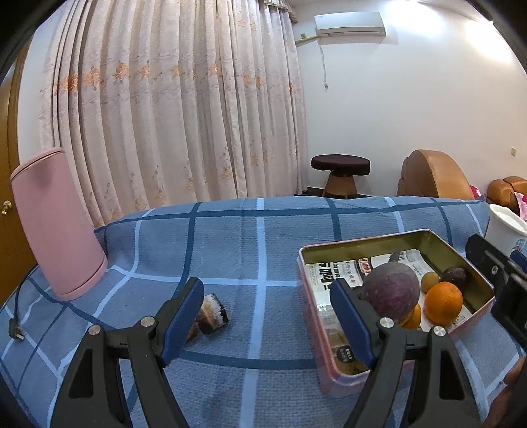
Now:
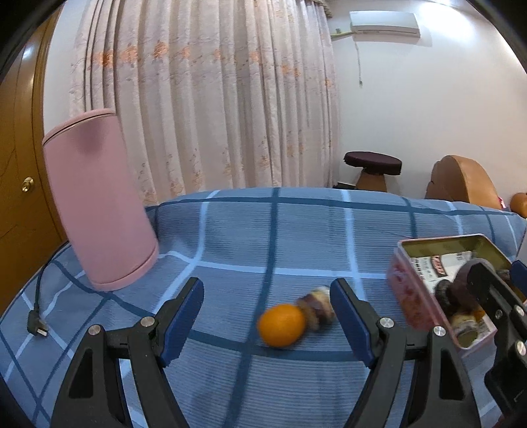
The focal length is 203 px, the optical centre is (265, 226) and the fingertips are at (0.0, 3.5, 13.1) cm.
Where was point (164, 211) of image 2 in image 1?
[111, 230]
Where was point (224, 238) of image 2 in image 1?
[152, 252]
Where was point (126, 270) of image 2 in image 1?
[78, 283]
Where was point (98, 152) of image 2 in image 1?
[50, 187]
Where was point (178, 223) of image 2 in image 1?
[120, 240]
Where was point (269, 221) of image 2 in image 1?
[187, 234]
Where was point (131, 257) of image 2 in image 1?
[81, 272]
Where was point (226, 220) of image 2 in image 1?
[153, 236]
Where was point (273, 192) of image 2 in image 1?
[193, 207]
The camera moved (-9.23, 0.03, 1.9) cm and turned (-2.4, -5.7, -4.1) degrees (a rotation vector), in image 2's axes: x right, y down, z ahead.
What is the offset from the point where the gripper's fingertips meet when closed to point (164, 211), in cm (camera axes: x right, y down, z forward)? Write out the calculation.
In image 1: (111, 230)
Lens distortion: too large to triangulate
Depth: about 31.6 cm
Right of the camera: about -17.2 cm
Down from the camera: about -2.7 cm
Offset = (right, down, depth) - fingertips = (-17.2, -2.7, 31.6) - (0.0, 3.5, 13.1) = (-17.2, -6.2, 18.5) cm
Between the fingers? no
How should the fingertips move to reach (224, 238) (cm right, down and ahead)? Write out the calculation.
In image 1: (152, 252)
Lens distortion: too large to triangulate
Depth: about 27.9 cm
Right of the camera = (x - centre x) * depth / focal length = (224 - 265) * 27.9 / 203 = -5.6 cm
Down from the camera = (y - centre y) * depth / focal length = (238 - 226) * 27.9 / 203 = 1.6 cm
Offset = (right, down, depth) - fingertips = (-5.6, 1.6, 27.9) - (0.0, 3.5, 13.1) = (-5.6, -1.9, 14.8) cm
Between the fingers? no
